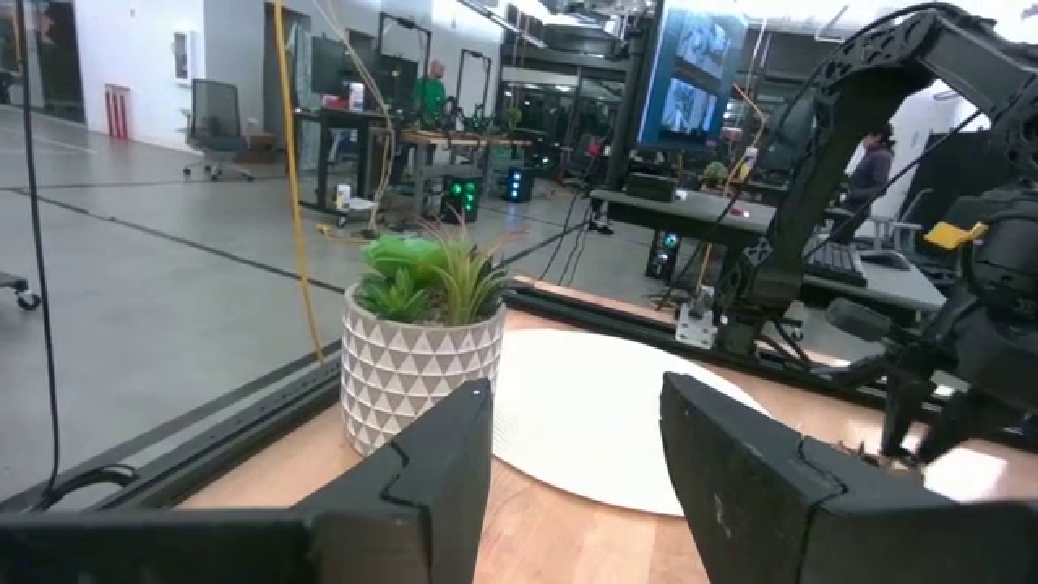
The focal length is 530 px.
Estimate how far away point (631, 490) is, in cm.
43.9
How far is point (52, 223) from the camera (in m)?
3.366
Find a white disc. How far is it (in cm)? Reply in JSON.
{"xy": [578, 378], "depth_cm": 61.8}
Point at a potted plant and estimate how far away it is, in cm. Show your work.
Location: (424, 318)
Endpoints: (343, 339), (500, 345)
Size in pixels = sqrt((500 - 343)^2 + (345 - 339)^2) = 157 px
Real size: about 12.2 cm
Depth = focal length * real size / size in pixels = 530 * 12.2 / 157 = 41.2 cm
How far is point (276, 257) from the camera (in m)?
3.387
